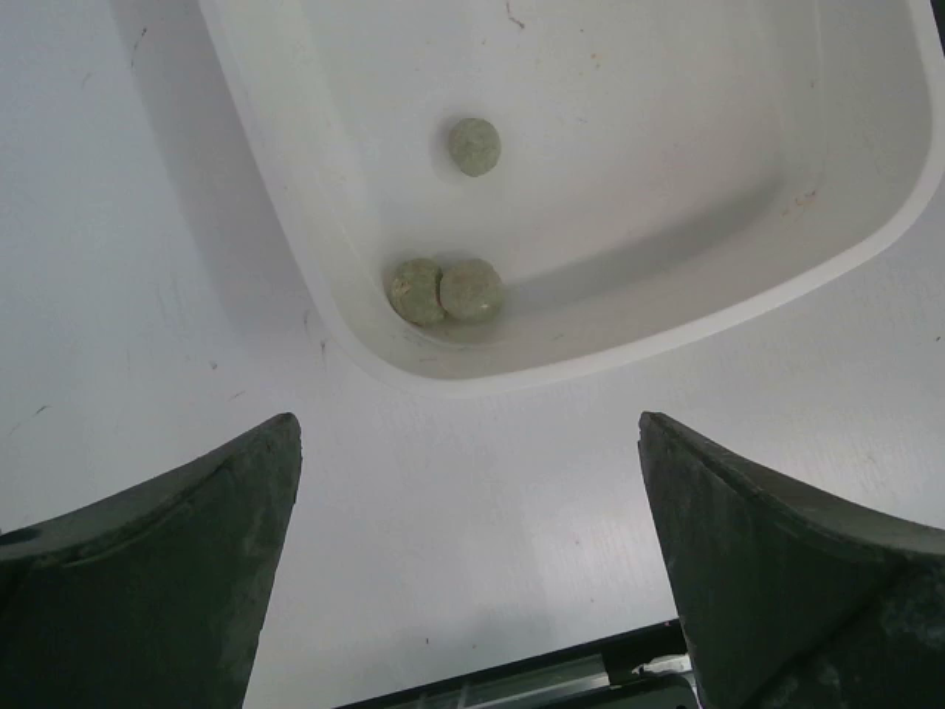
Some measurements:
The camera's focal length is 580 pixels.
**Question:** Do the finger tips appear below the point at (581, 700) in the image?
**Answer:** no

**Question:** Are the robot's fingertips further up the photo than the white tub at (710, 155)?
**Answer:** no

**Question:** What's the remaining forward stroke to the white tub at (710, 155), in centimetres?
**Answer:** 19.7cm

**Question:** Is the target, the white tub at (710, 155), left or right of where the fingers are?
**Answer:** right

